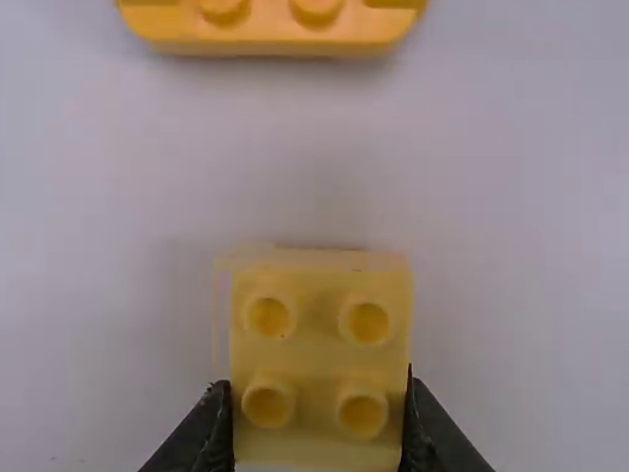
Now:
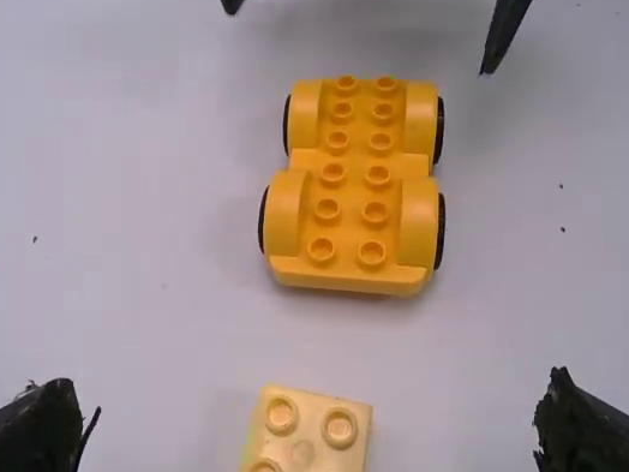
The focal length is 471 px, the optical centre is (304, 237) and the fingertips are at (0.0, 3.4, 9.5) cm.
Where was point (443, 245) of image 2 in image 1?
out of view
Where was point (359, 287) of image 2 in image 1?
[297, 50]
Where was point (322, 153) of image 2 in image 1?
out of view
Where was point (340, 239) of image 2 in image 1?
out of view
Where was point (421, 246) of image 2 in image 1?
out of view
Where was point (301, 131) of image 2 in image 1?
out of view
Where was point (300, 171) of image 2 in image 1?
out of view
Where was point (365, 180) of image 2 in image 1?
out of view
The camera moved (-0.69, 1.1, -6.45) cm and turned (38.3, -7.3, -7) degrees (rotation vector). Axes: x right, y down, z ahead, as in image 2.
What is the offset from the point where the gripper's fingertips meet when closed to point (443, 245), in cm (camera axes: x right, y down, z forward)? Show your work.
Same point in image 1: out of view, so can't triangulate
Estimated depth ~ 16.0 cm
Right of the camera = (x - centre x) * depth / focal length = (443 - 304) * 16.0 / 471 = 4.7 cm
Down from the camera = (y - centre y) * depth / focal length = (245 - 237) * 16.0 / 471 = 0.3 cm
From the fingertips = (right, down, depth) - fingertips = (4.7, 0.3, 16.0) - (0.0, 3.4, 9.5) = (4.7, -3.1, 6.5) cm
If I closed now, would that point be between the fingertips? no
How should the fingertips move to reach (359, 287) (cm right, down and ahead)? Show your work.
Same point in image 1: (297, 50)
Lens distortion: small
Corrected for the turn = (297, 50) rotated by (-38.3, 7.3, 7) degrees = (361, 382)
Shift in y = 382 - 287 = 95 px
Pixels from centre = 382 - 237 = 145 px
Depth = (focal length * move down - pixels from centre * move ahead) / shift = (471 * 1.1 - 145 * (-6.45)) / 95 = (518.1 - (-935.25)) / 95 = 1453.35 / 95 = 15.3 cm
Right of the camera = (x - centre x) * depth / focal length = (359 - 304) * 15.3 / 471 = 1.8 cm
Down from the camera = (y - centre y) * depth / focal length = (287 - 237) * 15.3 / 471 = 1.6 cm
From the fingertips = (right, down, depth) - fingertips = (1.8, 1.6, 15.3) - (0.0, 3.4, 9.5) = (1.8, -1.8, 5.8) cm
If I closed now, would that point be between the fingertips? no
